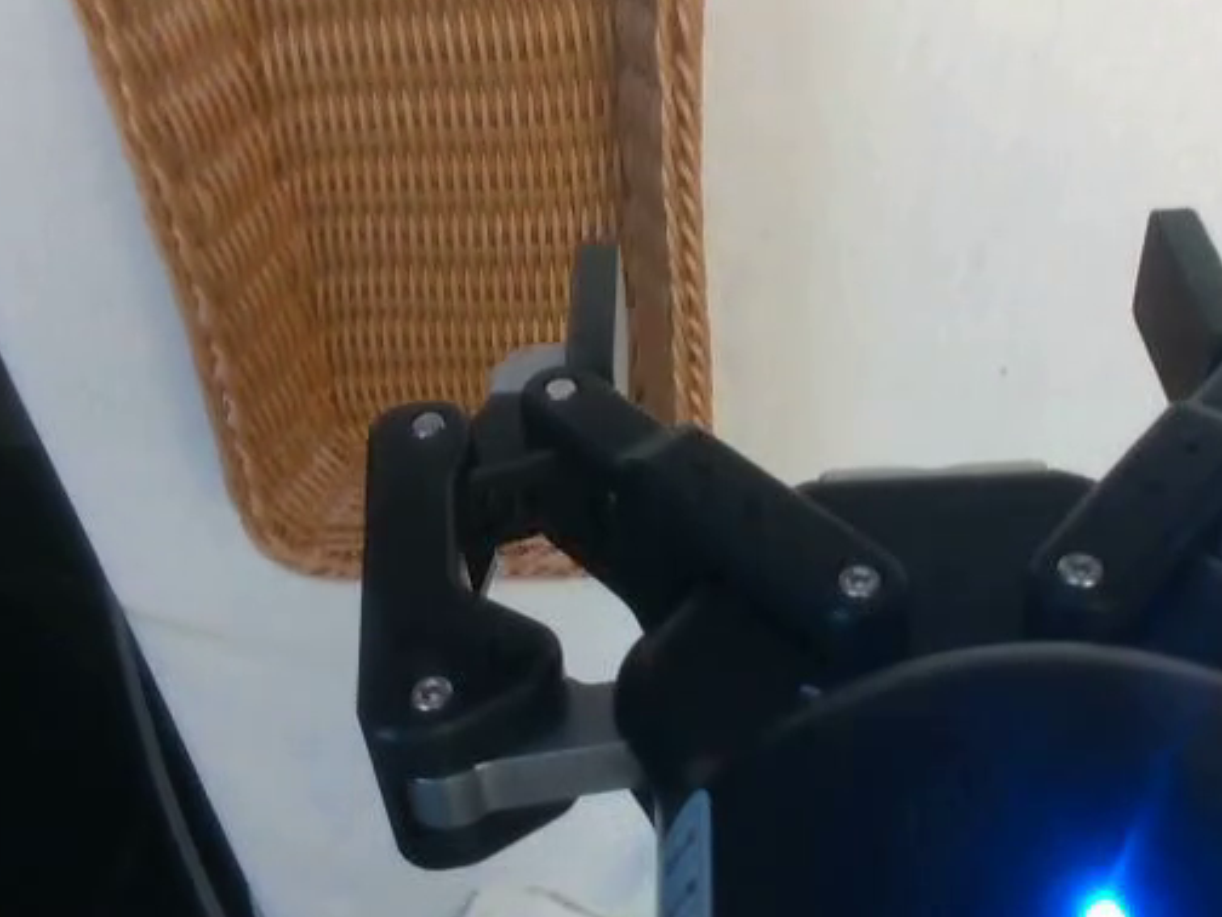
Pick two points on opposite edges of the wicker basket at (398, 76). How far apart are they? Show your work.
Actual size ~ 18.6 cm
Edge pixels: (151, 218), (699, 207)
Apparent size = sqrt((699 - 151)**2 + (218 - 207)**2) = 548 px
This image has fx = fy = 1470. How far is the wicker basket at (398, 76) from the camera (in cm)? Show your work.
Distance = focal length * actual size / apparent size = 1470 * 18.6 / 548 = 49.9 cm
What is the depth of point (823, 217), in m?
0.576
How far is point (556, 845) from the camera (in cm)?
85.4
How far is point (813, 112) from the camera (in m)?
0.545
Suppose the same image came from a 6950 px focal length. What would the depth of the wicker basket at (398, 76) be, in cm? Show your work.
Distance = focal length * actual size / apparent size = 6950 * 18.6 / 548 = 235.9 cm
